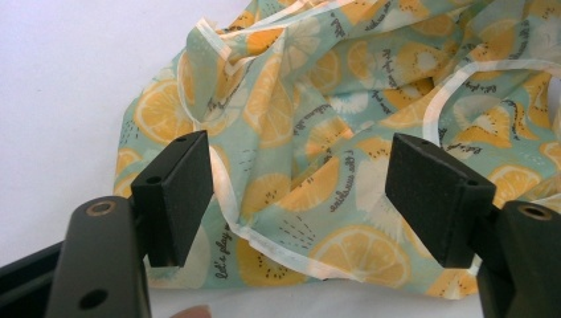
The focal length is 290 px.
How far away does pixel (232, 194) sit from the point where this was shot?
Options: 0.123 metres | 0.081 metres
0.123 metres
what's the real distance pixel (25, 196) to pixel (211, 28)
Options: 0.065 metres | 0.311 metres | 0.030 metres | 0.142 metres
0.142 metres
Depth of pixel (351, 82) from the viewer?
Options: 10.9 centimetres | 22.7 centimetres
22.7 centimetres
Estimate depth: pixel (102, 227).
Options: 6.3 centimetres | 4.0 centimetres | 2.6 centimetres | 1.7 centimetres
6.3 centimetres
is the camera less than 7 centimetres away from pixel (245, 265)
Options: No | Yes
No
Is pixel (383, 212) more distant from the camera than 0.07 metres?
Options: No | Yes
Yes
